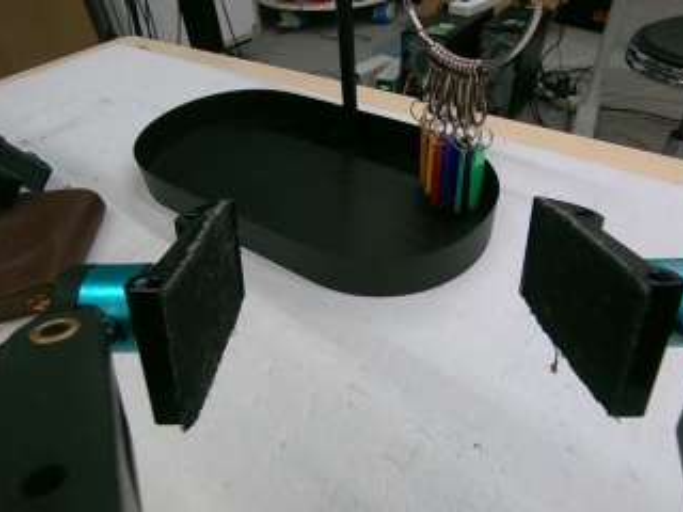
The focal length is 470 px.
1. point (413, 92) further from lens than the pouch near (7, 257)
yes
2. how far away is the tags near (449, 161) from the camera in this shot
about 11.5 inches
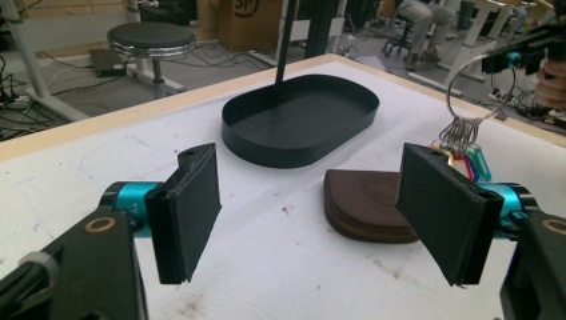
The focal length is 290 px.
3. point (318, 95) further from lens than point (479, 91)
no
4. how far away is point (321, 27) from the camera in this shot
about 58.1 inches
